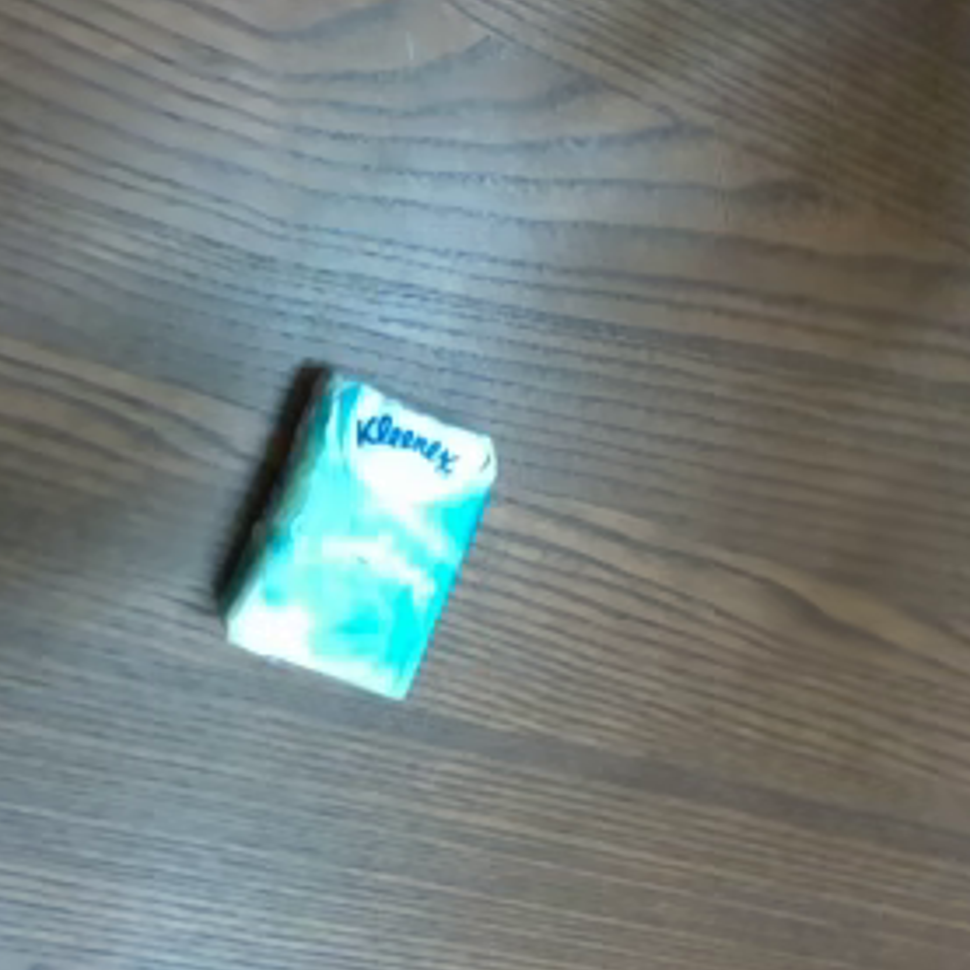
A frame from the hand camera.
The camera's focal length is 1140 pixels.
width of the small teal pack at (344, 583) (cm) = 5
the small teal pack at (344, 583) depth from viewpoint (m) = 0.30
